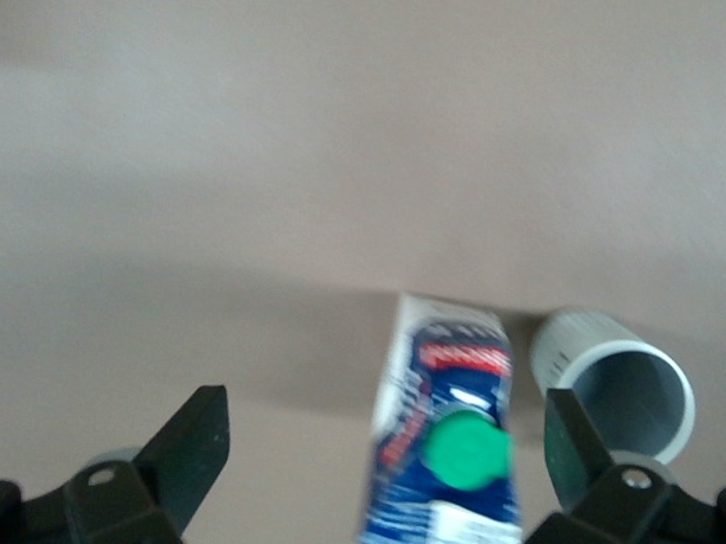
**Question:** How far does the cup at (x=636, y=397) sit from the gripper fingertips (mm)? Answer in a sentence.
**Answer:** The gap from the gripper tips to the cup at (x=636, y=397) is around 280 millimetres.

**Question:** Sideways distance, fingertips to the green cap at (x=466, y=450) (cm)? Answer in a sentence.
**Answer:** For the fingers to line up with the green cap at (x=466, y=450), the hand should shift 2.9 centimetres to the right.

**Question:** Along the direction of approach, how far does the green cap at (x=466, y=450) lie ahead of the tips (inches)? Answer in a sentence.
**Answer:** In the pointing direction, the distance still to close between the jaws and the green cap at (x=466, y=450) is 2.0 inches.

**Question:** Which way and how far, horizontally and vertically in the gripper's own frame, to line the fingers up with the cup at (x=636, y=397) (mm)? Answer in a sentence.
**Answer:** The sideways and vertical offset from the gripper's axis to the cup at (x=636, y=397) is 163 millimetres to the right and 85 millimetres down.

